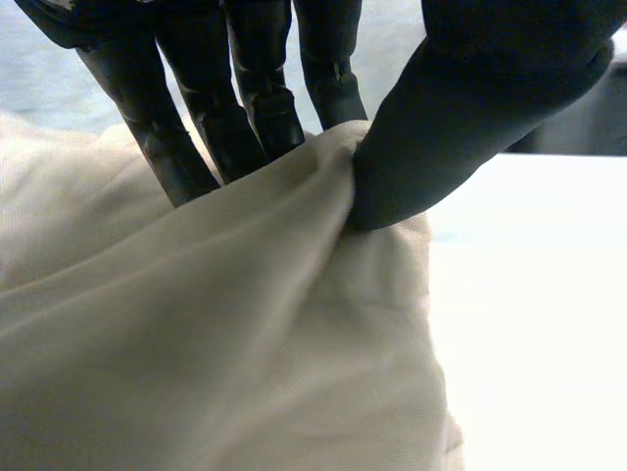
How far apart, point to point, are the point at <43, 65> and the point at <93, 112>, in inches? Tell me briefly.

Straight-line distance, the point at <43, 65> to the point at <93, 112>: 3.5in.

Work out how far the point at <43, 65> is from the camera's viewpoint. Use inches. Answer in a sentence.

In this image, the depth of the point at <43, 65> is roughly 22.2in.

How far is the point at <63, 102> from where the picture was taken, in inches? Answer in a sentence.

The point at <63, 102> is at a depth of 23.3in.

